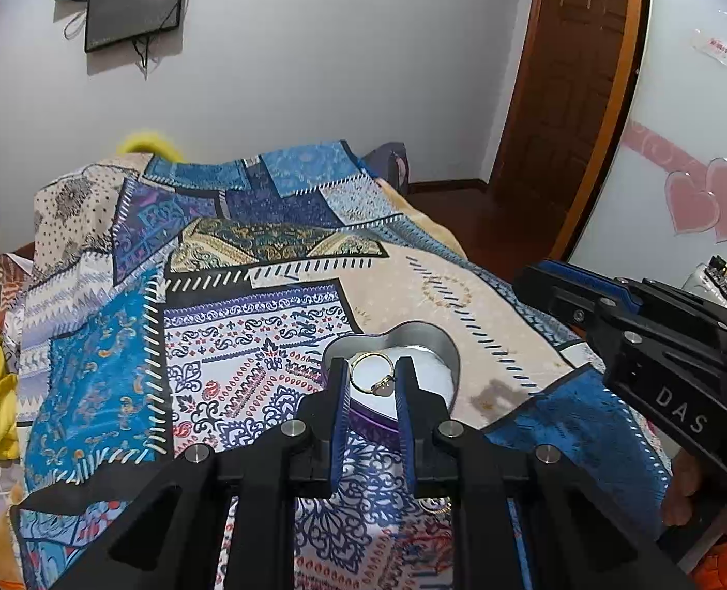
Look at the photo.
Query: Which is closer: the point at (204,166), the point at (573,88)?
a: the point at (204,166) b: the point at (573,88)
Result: a
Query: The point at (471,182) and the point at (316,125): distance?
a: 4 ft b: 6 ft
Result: a
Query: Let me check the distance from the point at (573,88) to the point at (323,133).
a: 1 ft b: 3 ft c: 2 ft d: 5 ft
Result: d
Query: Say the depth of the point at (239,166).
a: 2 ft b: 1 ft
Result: a
